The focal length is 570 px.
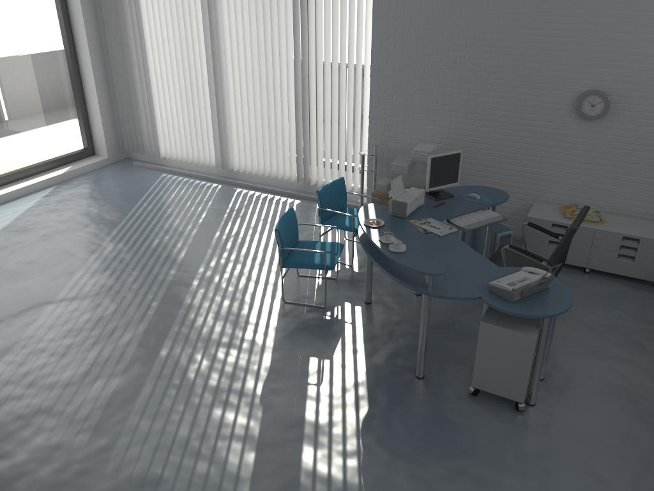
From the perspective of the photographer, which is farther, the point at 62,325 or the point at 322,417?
the point at 62,325

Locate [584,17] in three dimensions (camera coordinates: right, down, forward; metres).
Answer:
(2.30, -2.03, 5.05)

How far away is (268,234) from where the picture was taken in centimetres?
629

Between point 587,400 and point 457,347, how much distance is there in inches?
38.3

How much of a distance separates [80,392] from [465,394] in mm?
2691

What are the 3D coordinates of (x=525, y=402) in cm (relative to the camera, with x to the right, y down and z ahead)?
(135, 107, 386)

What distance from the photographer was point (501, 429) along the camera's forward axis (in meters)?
3.63

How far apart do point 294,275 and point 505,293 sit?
2352mm

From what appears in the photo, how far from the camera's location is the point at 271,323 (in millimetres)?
4722

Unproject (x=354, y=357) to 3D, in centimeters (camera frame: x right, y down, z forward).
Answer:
(21, 85, 431)

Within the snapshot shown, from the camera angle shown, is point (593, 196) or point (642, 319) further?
point (593, 196)

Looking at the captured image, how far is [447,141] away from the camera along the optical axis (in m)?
6.10

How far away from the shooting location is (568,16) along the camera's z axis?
511cm

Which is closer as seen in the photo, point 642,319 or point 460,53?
point 642,319

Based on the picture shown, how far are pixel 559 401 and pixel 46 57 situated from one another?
747 centimetres

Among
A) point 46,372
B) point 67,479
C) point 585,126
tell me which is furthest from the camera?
point 585,126

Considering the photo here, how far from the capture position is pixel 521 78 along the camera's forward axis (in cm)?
550

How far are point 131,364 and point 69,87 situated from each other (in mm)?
5381

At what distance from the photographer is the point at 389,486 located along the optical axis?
3.24 metres

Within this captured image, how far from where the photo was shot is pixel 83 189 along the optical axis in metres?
7.56

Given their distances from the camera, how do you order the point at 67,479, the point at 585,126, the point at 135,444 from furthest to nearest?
the point at 585,126, the point at 135,444, the point at 67,479

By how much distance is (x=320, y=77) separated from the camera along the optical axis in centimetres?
662

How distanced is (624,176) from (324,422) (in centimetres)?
379
